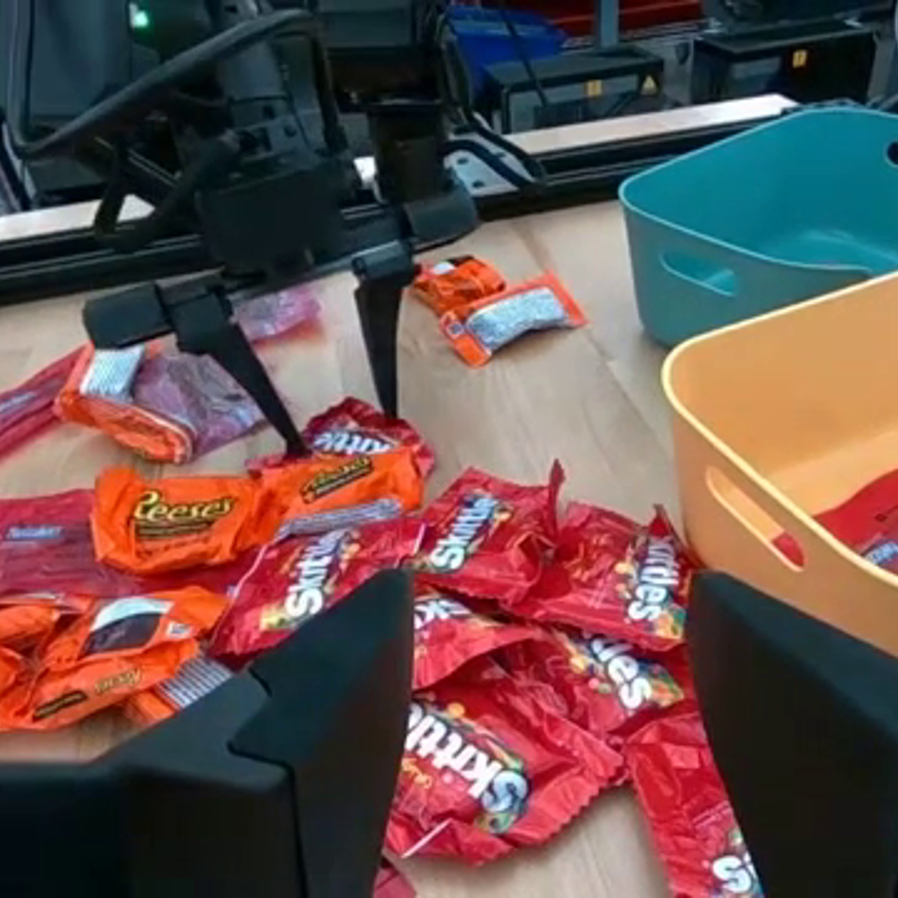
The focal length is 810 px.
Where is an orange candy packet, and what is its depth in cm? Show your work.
Pixel: (170, 522)
Edge pixels: (92, 517), (244, 529)
Size in the image = sqrt((244 - 92)**2 + (529 - 517)**2) = 152 px
True size ~ 6.1 cm
Depth = focal length * true size / size in the image = 810 * 6.1 / 152 = 32.5 cm
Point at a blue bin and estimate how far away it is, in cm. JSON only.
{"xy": [786, 213], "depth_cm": 52.1}
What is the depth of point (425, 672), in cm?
26.4
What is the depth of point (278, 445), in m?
0.405
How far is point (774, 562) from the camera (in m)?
0.252
